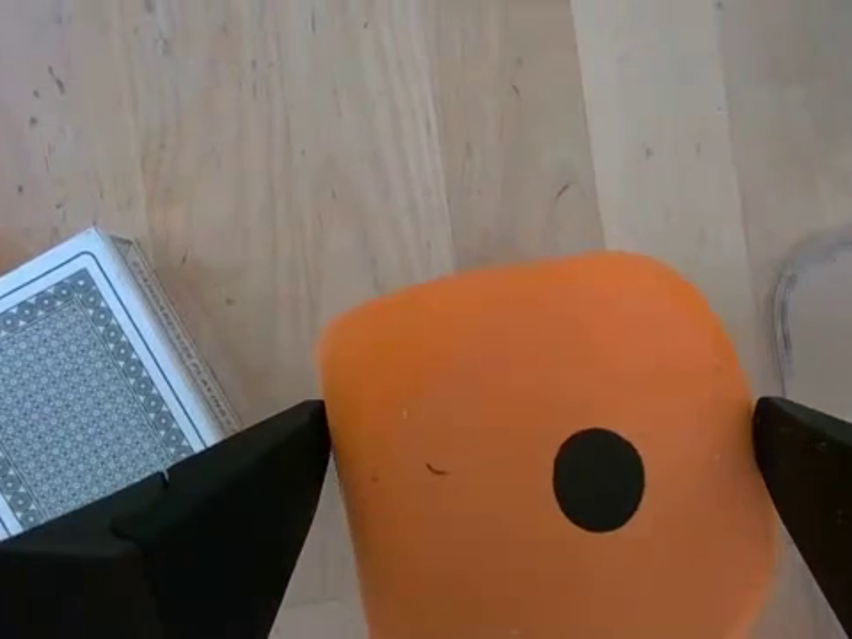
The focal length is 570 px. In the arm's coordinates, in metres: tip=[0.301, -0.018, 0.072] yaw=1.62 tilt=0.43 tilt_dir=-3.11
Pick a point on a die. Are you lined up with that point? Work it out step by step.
Die: at (533, 471)
Spot straight below the gripper: (539, 419)
Offset right in the image ≈ -0.001 m
Offset up in the image ≈ -0.009 m
Image right, in the arm's axes = (cos(yaw), sin(yaw)) = (cos(1.62), sin(1.62)) = (-0.049, 0.999)
Image up, in the arm's axes = (-sin(yaw), cos(yaw)) = (-0.999, -0.049)
Move = offset right × image right + offset up × image up = -0.001 × (-0.049, 0.999) + (-0.009) × (-0.999, -0.049) = (0.009, -0.001) m
Target = tip + move = (0.301, -0.018) + (0.009, -0.001) = (0.310, -0.019) m
Length of the move = √(0.009² + (-0.001)²) = 0.009 m
Lined up (within 0.02 m)? 0.009 < 0.02, so yes
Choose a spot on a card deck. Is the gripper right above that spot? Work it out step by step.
Card deck: at (66, 400)
Spot straight below the gripper: (539, 419)
Offset right in the image ≈ -0.125 m
Offset up in the image ≈ -0.001 m
Image right, in the arm's axes = (cos(yaw), sin(yaw)) = (cos(1.62), sin(1.62)) = (-0.049, 0.999)
Image up, in the arm's axes = (-sin(yaw), cos(yaw)) = (-0.999, -0.049)
Move = offset right × image right + offset up × image up = -0.125 × (-0.049, 0.999) + (-0.001) × (-0.999, -0.049) = (0.007, -0.125) m
Target = tip + move = (0.301, -0.018) + (0.007, -0.125) = (0.308, -0.143) m
Length of the move = √(0.007² + (-0.125)²) = 0.125 m
Lined up (within 0.02 m)? 0.125 ≥ 0.02, so no
